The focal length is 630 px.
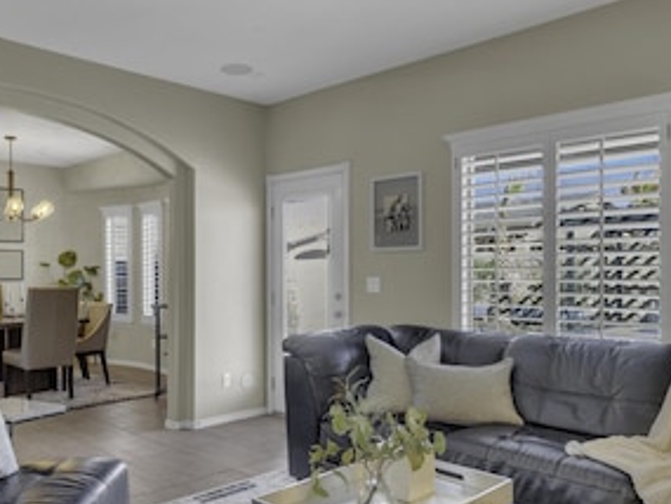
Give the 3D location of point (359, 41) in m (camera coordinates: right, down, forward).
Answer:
(0.14, -1.41, 4.31)

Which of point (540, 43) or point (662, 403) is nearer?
point (662, 403)

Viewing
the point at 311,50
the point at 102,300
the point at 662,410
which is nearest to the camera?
the point at 662,410

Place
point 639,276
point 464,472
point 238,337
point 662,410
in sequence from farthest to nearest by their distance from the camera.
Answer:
point 238,337 > point 639,276 > point 662,410 > point 464,472

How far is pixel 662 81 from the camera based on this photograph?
3654 millimetres

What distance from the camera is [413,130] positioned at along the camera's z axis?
15.6 feet

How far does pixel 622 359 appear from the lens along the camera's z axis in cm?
324

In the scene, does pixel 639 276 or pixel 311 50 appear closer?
pixel 639 276

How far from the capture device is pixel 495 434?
10.2 ft

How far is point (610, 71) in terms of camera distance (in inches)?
151

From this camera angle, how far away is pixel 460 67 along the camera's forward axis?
4.52 metres

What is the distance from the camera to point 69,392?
613 cm

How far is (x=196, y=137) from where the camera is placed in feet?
16.9

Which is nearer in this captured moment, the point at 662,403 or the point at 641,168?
the point at 662,403

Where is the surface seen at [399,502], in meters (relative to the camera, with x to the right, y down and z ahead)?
(0.20, 0.82, 2.03)

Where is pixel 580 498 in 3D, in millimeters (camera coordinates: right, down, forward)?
(975, 999, 2582)

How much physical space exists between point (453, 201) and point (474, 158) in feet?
1.04

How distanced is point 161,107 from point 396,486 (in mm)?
3773

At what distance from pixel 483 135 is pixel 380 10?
110 cm

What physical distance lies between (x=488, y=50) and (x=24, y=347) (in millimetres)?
4740

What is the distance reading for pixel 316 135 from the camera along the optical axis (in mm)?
5389

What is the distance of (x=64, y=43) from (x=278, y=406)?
3.42 meters

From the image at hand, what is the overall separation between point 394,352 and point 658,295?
1.48 metres
